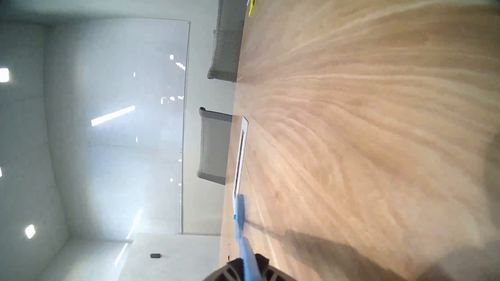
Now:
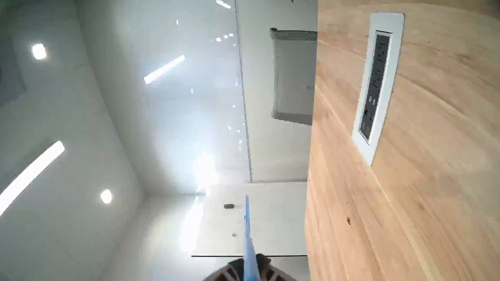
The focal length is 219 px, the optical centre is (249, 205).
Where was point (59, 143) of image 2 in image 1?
out of view
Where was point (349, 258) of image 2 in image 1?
out of view
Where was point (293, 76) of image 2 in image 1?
[215, 147]
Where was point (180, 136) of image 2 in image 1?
[116, 181]
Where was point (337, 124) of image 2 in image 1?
[230, 187]
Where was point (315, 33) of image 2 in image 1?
[231, 116]
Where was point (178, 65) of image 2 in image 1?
[128, 114]
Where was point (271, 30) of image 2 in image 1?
[200, 108]
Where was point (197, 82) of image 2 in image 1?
[141, 135]
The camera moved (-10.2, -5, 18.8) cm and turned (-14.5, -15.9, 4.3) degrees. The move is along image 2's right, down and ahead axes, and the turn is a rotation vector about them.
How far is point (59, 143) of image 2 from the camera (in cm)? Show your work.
Same point in image 1: out of view, so can't triangulate
Estimated depth ≈ 186.9 cm
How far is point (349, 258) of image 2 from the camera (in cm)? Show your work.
Same point in image 1: out of view, so can't triangulate
Estimated depth ≈ 51.3 cm
